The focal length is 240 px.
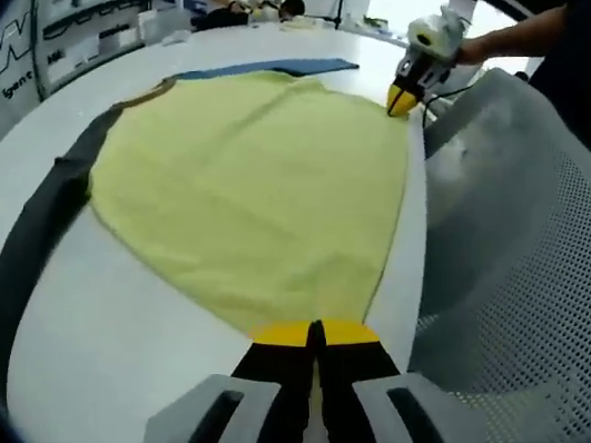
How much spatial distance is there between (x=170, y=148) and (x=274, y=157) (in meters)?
0.109

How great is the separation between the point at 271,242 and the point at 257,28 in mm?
1440

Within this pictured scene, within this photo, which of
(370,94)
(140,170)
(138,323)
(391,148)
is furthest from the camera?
(370,94)

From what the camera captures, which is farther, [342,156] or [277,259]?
[342,156]

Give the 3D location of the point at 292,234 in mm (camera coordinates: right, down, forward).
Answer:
(-2, 9, 164)

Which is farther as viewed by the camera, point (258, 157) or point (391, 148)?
point (391, 148)

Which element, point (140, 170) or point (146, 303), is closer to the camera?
point (146, 303)

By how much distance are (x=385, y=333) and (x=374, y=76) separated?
0.572 metres

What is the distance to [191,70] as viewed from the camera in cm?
40.1

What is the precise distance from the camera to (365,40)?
1.145m

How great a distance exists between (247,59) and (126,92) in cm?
29.7

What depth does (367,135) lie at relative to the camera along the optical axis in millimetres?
264

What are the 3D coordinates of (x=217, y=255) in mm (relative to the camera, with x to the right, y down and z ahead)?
(-50, 22, 146)

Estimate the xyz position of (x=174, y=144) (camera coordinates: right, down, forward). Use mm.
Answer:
(-128, -79, 215)

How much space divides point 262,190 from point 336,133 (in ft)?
0.420

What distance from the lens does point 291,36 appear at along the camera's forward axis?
828 mm

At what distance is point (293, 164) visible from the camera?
211 mm

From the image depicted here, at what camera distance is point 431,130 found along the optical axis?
0.302 m

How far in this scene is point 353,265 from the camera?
153 millimetres

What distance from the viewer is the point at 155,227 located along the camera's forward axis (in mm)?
151

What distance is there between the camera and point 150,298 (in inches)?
4.82

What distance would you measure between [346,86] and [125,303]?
0.457m

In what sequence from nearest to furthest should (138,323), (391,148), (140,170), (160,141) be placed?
(138,323) → (140,170) → (160,141) → (391,148)
